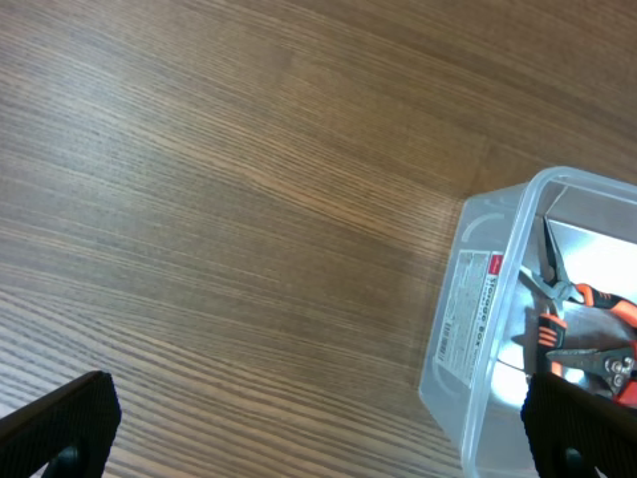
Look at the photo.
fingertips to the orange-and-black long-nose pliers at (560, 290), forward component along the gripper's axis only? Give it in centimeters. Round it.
21cm

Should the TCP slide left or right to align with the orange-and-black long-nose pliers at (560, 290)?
right

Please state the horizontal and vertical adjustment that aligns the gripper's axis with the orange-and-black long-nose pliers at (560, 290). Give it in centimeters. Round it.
right: 18cm, down: 11cm

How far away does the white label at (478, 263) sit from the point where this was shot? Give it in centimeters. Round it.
27cm

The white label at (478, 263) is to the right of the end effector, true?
yes

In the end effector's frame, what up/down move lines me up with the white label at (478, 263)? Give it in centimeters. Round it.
down: 6cm

